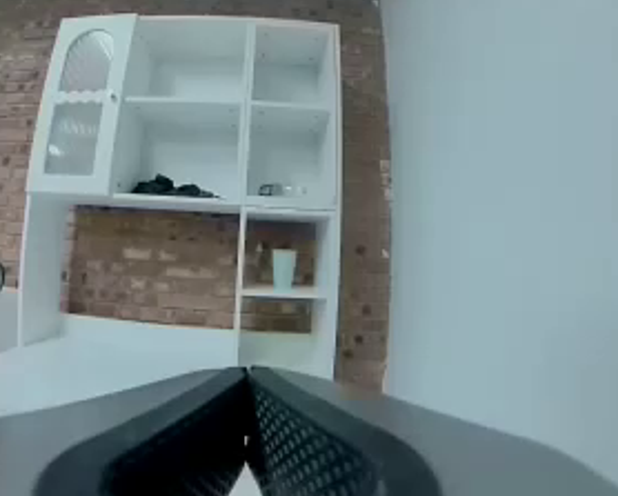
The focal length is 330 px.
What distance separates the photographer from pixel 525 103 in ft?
2.220

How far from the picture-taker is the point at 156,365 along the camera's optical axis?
2.986 ft

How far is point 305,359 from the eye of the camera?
113.6cm

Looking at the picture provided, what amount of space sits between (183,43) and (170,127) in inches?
12.94

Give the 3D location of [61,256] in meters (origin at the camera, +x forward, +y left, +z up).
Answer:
(1.069, 0.935, -0.053)

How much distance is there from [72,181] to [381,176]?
1164 millimetres

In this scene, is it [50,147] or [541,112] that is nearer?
[541,112]

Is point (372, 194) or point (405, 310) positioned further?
point (372, 194)

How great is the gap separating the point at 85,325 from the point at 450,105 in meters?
1.475

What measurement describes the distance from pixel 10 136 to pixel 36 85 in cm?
26.5

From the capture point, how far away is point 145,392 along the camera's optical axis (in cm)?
8.6

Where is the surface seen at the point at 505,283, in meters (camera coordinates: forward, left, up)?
(0.768, -0.471, -0.090)

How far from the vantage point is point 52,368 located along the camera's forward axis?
0.756 metres

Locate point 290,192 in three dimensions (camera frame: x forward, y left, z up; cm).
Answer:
(104.6, 5.8, 17.5)

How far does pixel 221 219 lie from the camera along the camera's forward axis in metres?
1.261

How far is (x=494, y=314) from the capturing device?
799mm

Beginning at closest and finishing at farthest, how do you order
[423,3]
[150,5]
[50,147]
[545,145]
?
1. [545,145]
2. [50,147]
3. [423,3]
4. [150,5]

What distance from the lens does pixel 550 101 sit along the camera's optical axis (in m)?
0.608

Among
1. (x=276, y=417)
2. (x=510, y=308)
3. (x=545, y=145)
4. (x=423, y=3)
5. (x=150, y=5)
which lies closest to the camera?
(x=276, y=417)

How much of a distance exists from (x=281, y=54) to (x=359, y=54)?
1.414 feet

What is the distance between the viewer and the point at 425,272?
1.131m

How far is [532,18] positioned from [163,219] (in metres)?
1.312

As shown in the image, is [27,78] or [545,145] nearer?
[545,145]
